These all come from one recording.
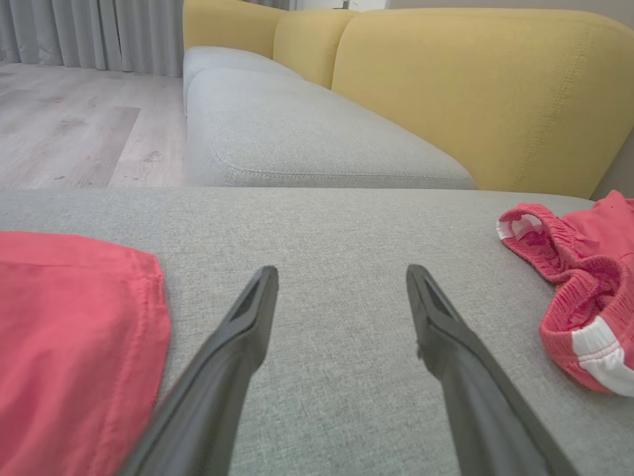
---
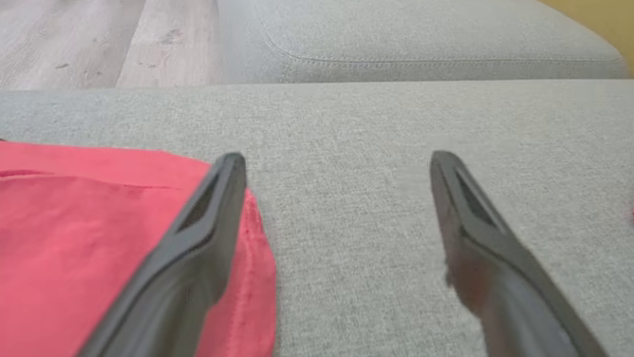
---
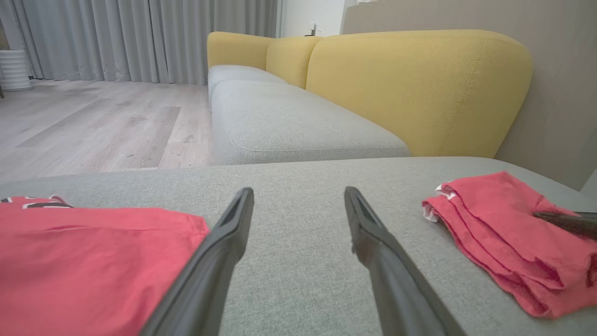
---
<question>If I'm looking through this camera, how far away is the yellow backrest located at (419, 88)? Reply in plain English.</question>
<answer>It's 70.6 centimetres away.</answer>
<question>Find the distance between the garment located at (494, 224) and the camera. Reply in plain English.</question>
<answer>The camera is 22.4 centimetres from the garment located at (494, 224).</answer>
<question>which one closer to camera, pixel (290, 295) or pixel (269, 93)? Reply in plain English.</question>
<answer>Pixel (290, 295) is nearer the lens.</answer>
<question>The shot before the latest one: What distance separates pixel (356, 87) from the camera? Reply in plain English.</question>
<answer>That's 37.3 centimetres.</answer>
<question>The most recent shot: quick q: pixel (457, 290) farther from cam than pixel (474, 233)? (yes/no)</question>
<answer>No</answer>
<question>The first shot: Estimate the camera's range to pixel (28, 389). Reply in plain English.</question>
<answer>About 10.8 centimetres from the camera.</answer>
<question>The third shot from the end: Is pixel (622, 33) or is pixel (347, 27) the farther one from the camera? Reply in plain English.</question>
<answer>I think pixel (347, 27).</answer>
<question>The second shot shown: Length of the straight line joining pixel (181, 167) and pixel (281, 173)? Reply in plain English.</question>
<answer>Somewhere around 6.1 centimetres.</answer>
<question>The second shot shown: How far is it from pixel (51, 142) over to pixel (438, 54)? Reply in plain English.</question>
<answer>roughly 43.9 centimetres</answer>
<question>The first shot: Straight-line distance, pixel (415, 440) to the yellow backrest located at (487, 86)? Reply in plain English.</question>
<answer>About 77.9 centimetres, straight-line.</answer>
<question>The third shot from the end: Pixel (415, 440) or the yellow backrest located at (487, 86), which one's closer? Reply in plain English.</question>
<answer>Pixel (415, 440) is nearer the lens.</answer>
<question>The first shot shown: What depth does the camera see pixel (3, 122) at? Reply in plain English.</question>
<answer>Depth: 145.1 centimetres.</answer>
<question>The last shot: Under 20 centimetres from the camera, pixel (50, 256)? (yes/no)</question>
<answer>Yes</answer>
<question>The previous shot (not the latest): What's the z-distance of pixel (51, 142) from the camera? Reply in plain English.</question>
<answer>Pixel (51, 142) sits about 27.1 centimetres away.</answer>
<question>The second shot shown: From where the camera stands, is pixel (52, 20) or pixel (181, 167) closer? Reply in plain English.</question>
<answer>Pixel (181, 167) sits closer.</answer>
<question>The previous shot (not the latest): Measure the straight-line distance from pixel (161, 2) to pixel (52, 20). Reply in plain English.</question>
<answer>Looks like 38.2 centimetres.</answer>
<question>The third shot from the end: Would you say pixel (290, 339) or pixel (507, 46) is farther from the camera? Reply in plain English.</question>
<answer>I'd go with pixel (507, 46).</answer>
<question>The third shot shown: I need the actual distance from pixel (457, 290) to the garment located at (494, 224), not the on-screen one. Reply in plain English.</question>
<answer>approx 8.6 centimetres</answer>
